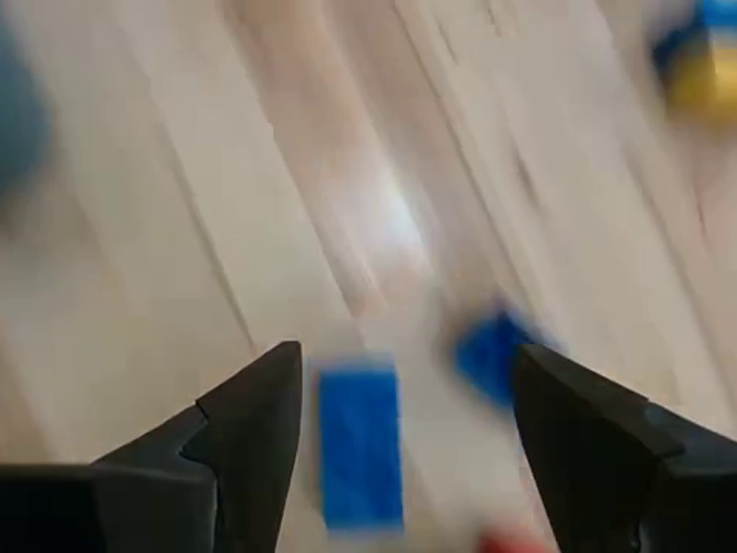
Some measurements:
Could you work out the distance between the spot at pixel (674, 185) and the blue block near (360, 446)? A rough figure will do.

20 centimeters

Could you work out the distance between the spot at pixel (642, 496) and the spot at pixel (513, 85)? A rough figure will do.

22 centimeters

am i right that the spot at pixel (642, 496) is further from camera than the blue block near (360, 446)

no

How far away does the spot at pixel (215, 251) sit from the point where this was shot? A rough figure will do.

22 centimeters

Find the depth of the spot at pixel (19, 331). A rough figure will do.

20 centimeters

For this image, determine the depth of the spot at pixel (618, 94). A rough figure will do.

25 centimeters

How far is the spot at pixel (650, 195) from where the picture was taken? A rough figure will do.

25 centimeters

